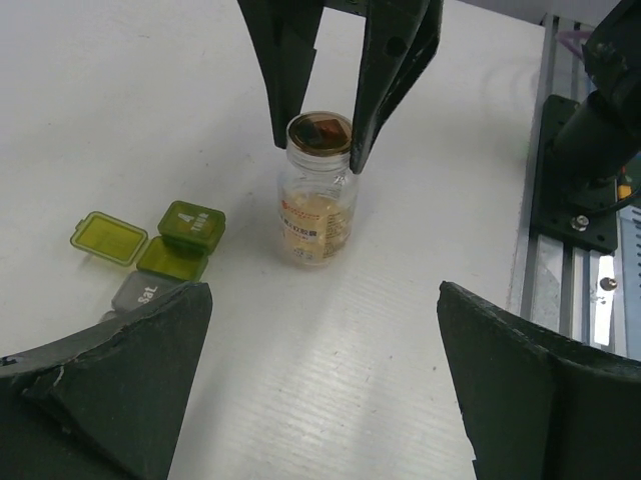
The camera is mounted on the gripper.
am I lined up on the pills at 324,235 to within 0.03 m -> no
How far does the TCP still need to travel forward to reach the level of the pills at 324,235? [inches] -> around 3.4 in
